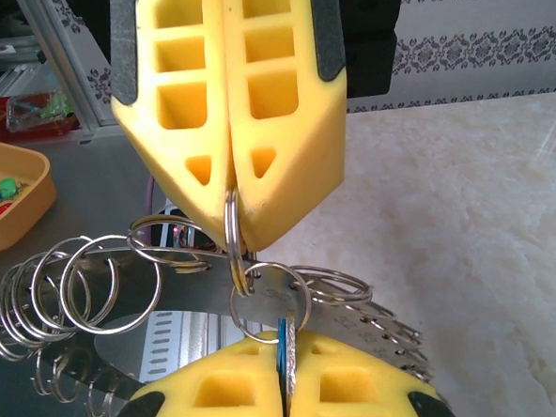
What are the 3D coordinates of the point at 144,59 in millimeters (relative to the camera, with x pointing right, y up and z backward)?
(-29, 32, -81)

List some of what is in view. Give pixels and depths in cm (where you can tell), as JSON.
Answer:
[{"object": "blue cap", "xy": [282, 344], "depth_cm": 7.9}, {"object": "orange tray", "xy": [13, 193]}]

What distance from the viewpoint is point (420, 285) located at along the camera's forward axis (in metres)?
0.436

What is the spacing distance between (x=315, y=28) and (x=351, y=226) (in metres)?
0.443

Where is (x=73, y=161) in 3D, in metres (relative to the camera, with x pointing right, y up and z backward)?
(-0.355, 0.082, -0.646)

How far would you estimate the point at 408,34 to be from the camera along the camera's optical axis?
68.3 cm

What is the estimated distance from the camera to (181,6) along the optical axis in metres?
0.086

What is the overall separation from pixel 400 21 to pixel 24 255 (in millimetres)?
713

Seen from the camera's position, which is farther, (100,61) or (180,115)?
(100,61)

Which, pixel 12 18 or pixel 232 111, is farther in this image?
pixel 12 18

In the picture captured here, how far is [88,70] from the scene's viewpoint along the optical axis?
0.661 m

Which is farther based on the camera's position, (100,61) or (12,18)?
(12,18)

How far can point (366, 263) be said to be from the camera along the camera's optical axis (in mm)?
463

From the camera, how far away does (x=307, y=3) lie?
8.0 cm

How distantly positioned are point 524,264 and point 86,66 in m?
0.747

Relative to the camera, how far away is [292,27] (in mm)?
79

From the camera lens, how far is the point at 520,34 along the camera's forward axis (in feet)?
2.313

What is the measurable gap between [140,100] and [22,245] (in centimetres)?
54.9
